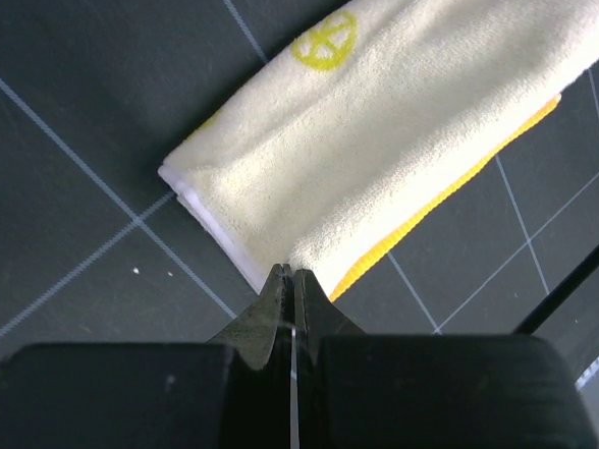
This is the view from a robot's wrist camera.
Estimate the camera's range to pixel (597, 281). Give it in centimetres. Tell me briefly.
The distance from the camera to pixel (597, 281) is 38.5 cm.
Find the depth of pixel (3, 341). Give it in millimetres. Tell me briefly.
The camera sees pixel (3, 341) at a depth of 200 mm.
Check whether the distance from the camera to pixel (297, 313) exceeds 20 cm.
no
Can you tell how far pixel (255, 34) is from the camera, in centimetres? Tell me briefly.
From where the picture was taken, pixel (255, 34) is about 20.4 cm away.
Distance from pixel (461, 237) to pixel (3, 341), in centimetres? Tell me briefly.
Straight-line distance, pixel (3, 341) to pixel (461, 237): 29.4 cm.
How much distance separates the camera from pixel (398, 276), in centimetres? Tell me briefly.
The estimated depth of pixel (398, 276) from the camera is 28.7 cm.
